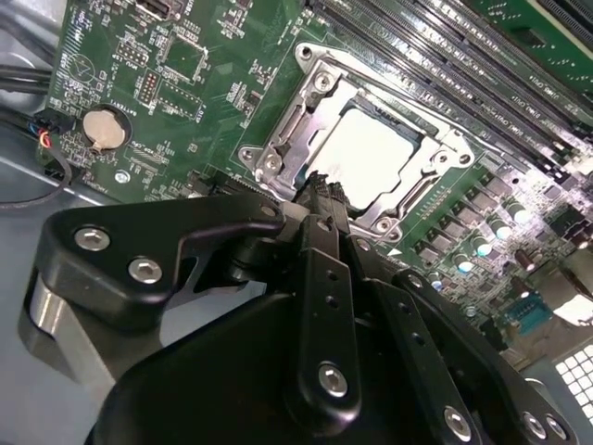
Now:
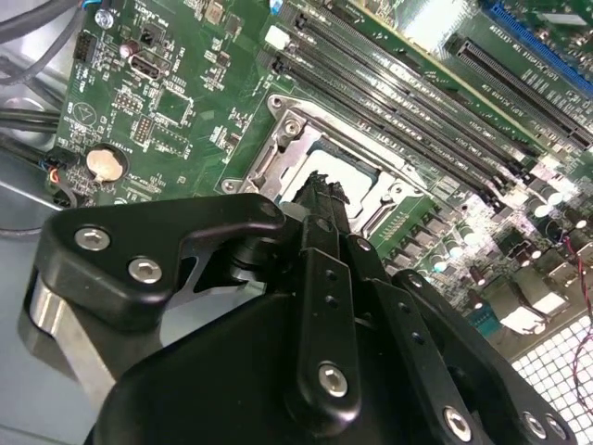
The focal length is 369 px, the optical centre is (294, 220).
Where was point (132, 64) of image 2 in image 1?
[137, 2]
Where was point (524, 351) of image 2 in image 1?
[581, 346]
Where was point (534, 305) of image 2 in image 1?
[592, 293]
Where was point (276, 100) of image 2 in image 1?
[305, 50]
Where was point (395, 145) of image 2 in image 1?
[441, 105]
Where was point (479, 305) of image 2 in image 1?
[525, 294]
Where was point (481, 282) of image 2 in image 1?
[530, 267]
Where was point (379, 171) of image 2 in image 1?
[422, 135]
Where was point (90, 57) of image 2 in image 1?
out of view
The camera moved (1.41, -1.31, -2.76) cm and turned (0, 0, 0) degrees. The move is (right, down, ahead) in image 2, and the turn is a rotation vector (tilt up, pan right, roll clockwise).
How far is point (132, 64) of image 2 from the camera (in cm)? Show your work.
In image 1: (137, 2)
Lens distortion: small
With the camera's turn undone = (137, 2) rotated by (0, 0, 0) degrees = (137, 2)
Shift in y = 2 - 64 = -62 px
Pixels from centre = 2 - 220 = -218 px
Depth = (focal length · move down - pixels from centre · move ahead) / shift = (369 · (-1.31) - (-218) · (-2.76)) / (-62) = (-483.39 - 601.68) / (-62) = -1085.07 / (-62) = 17.5 cm
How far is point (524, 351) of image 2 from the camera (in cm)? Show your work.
In image 1: (581, 346)
Lens distortion: small
With the camera's turn undone = (581, 346) rotated by (0, 0, 0) degrees = (581, 346)
Shift in x = 581 - 524 = 57 px
Pixels from centre = 581 - 294 = 287 px
Depth = (focal length · move right - pixels from centre · move ahead) / shift = (369 · 1.41 - 287 · (-2.76)) / 57 = (520.29 - (-792.12)) / 57 = 1312.41 / 57 = 23.0 cm
